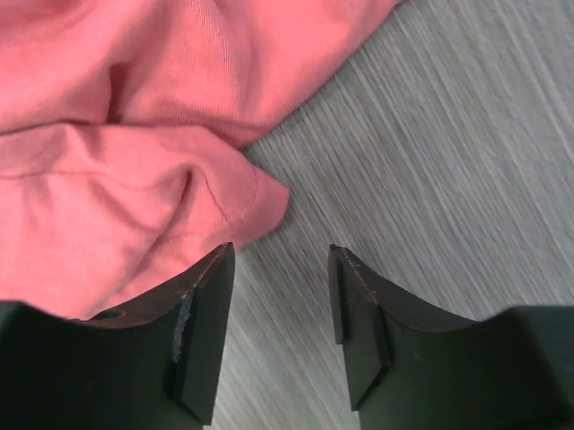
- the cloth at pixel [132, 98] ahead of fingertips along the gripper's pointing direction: 3.7cm
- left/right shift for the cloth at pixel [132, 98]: Left 5.7cm
